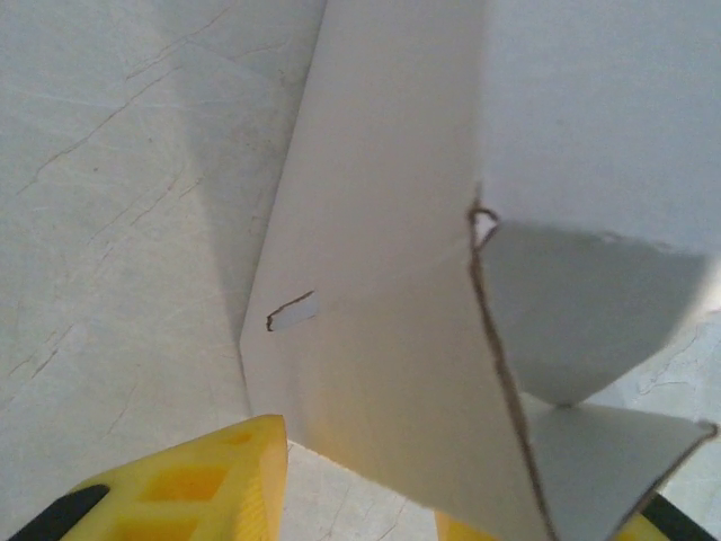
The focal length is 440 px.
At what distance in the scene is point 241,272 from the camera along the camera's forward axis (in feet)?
0.530

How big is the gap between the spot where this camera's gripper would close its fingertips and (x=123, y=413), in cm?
8.6

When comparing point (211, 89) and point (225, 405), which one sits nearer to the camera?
point (225, 405)

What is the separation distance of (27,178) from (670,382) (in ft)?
1.020

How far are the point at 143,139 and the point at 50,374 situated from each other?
0.084 m

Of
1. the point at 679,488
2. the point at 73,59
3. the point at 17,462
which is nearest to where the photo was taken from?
the point at 17,462

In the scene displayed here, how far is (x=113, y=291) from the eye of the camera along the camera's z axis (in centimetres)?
14.4

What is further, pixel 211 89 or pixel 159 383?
pixel 211 89

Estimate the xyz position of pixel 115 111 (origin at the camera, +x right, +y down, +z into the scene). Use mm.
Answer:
(-85, -57, 156)

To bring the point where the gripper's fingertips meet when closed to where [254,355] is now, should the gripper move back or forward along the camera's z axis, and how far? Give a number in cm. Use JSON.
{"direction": "forward", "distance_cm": 5.0}

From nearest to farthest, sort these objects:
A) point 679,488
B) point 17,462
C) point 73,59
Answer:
1. point 17,462
2. point 73,59
3. point 679,488

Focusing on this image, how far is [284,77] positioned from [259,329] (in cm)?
11.1

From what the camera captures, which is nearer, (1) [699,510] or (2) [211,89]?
(2) [211,89]

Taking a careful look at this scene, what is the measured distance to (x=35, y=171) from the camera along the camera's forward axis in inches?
5.59

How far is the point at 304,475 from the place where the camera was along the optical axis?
6.10 inches

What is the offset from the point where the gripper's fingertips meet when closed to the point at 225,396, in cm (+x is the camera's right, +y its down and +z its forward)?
(-4.4, 0.7, 5.8)

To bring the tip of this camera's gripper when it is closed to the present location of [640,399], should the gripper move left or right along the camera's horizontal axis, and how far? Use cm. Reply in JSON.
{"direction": "right", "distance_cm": 14.9}

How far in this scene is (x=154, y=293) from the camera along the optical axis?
0.148 m

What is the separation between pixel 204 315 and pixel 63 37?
11.0cm

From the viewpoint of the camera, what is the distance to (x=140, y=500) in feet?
0.199

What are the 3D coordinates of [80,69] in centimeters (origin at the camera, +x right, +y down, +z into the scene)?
(-9.6, -7.1, 15.4)

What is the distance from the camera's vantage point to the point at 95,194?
0.148 meters

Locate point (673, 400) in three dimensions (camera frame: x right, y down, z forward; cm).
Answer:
(17.4, 7.0, 23.9)

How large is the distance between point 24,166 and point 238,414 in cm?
10.7

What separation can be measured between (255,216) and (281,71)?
0.067m

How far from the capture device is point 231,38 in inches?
7.10

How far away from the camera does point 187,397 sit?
14.6 cm
